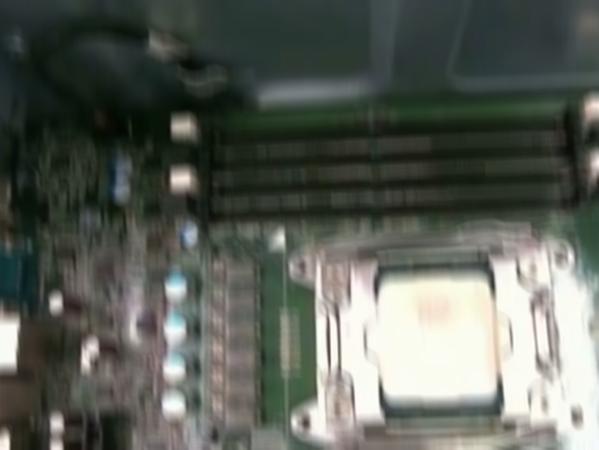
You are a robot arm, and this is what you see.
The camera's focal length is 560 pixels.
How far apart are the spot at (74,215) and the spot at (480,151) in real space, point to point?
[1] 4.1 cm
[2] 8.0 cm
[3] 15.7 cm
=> [3]
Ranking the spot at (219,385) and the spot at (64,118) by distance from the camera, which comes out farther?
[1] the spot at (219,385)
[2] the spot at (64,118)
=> [2]
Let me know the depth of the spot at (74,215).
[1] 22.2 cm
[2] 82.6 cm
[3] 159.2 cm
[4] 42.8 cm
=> [1]
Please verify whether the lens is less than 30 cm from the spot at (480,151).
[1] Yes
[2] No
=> [1]
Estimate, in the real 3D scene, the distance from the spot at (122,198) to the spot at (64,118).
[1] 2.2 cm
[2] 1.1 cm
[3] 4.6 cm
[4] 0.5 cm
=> [3]
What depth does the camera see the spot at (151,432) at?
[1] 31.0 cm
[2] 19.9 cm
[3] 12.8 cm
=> [2]
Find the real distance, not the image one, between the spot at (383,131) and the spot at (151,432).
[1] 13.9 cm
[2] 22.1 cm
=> [1]
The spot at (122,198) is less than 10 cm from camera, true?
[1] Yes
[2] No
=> [2]
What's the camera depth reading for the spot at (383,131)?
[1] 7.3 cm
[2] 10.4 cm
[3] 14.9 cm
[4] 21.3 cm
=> [4]
